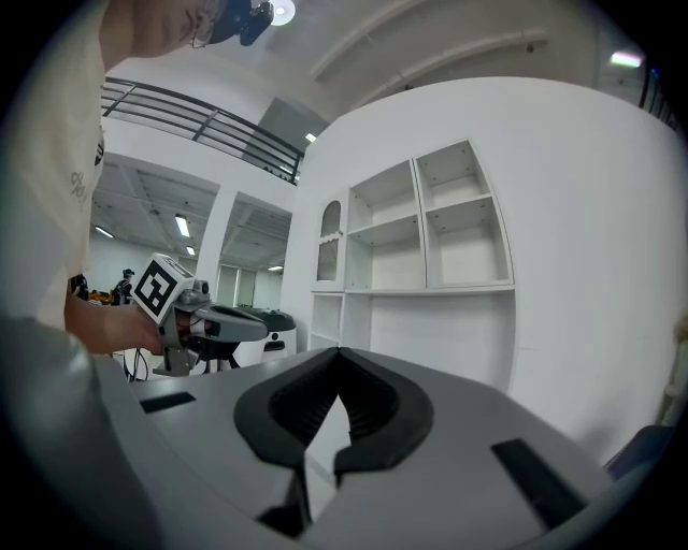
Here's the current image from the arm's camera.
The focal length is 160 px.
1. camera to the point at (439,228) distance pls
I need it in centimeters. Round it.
It's about 72 cm away.
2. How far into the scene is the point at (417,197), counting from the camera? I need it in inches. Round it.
Depth: 25 in.
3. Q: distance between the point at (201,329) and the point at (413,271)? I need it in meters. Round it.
Roughly 0.89 m in a straight line.
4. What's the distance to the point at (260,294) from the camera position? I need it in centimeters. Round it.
Depth: 650 cm.
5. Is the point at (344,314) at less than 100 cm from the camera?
Yep
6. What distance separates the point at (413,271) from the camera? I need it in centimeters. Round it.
Maybe 85 cm.
